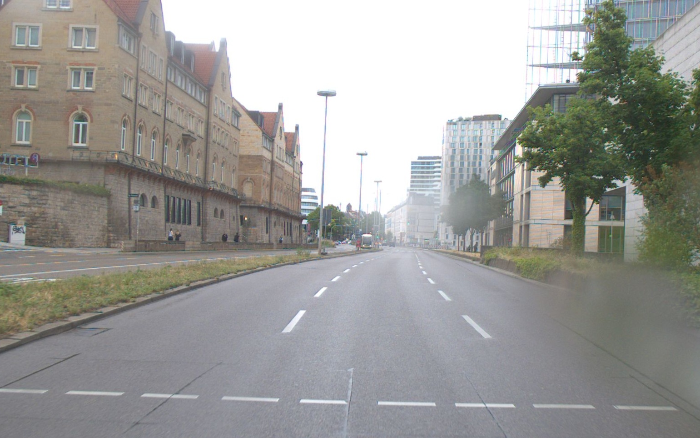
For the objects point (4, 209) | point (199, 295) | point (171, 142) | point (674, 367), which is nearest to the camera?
point (674, 367)

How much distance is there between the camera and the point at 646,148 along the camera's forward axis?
23131 mm

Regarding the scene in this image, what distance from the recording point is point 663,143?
22700 mm

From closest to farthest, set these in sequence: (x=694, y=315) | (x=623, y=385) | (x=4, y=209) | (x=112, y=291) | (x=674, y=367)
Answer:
(x=623, y=385) < (x=674, y=367) < (x=694, y=315) < (x=112, y=291) < (x=4, y=209)

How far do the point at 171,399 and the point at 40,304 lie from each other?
6.05 m

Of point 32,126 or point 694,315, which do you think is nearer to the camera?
point 694,315

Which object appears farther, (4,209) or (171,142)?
(171,142)

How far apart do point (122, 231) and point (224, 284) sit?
38854 millimetres

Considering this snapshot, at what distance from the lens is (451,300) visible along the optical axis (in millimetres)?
16382

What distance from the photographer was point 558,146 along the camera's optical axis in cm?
3517

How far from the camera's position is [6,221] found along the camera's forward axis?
43538 mm

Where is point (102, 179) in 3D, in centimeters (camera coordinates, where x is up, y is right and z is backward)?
(277, -1814, -5465)

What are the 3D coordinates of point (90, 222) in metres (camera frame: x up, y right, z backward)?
(-0.21, -17.82, -51.27)

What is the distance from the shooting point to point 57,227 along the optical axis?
46516 millimetres

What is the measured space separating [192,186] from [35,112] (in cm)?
1840

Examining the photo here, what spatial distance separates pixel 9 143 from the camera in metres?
55.9

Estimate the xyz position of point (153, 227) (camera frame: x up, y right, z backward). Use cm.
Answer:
(-64, -1651, -6250)

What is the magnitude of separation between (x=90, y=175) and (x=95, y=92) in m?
5.95

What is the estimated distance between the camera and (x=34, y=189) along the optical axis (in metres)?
44.9

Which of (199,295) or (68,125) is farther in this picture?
(68,125)

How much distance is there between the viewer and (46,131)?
55.7 meters

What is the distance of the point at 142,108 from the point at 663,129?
152ft

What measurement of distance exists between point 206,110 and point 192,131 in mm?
4933
